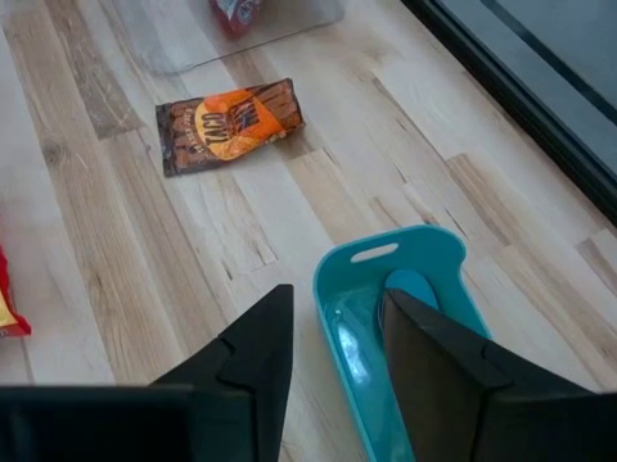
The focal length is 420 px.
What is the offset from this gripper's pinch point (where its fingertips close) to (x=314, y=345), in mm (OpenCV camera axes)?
(-5, 60, 176)

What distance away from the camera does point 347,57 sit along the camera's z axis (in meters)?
0.425

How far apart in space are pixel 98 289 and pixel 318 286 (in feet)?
0.517

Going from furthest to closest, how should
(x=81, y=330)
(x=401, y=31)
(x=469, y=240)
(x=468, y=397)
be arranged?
1. (x=401, y=31)
2. (x=469, y=240)
3. (x=81, y=330)
4. (x=468, y=397)

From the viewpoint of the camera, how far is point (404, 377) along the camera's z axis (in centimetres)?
8.7

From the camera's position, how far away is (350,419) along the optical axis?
26.6 cm

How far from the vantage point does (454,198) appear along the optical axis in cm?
35.6

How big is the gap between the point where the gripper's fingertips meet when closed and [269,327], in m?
0.034

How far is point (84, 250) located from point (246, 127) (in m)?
0.158

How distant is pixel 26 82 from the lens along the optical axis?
1.207 ft

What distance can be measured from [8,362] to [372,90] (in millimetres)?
366

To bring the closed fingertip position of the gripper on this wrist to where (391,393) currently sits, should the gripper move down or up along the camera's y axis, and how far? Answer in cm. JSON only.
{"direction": "down", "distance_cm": 8.8}

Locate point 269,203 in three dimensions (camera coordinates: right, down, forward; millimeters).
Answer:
(-32, -22, 335)

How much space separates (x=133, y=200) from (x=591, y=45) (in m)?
2.356

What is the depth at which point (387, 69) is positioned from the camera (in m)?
0.423

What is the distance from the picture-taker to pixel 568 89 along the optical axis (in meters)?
1.793

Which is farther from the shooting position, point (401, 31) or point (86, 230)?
point (401, 31)

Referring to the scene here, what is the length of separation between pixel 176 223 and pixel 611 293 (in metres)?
0.342

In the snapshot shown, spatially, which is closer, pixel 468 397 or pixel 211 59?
pixel 468 397

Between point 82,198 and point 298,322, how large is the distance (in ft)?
0.630

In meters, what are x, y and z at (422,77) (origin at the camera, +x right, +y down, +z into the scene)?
(0.114, -0.155, 0.422)

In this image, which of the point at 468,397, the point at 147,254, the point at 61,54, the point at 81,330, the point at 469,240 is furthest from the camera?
the point at 61,54

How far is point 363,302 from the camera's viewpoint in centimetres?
30.0

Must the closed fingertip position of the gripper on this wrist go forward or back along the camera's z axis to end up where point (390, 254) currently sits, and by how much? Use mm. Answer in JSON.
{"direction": "forward", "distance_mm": 176}

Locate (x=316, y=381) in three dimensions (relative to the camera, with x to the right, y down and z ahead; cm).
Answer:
(0.5, 9.9, 27.4)

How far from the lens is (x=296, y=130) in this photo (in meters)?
0.373

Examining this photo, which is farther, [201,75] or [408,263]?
[201,75]
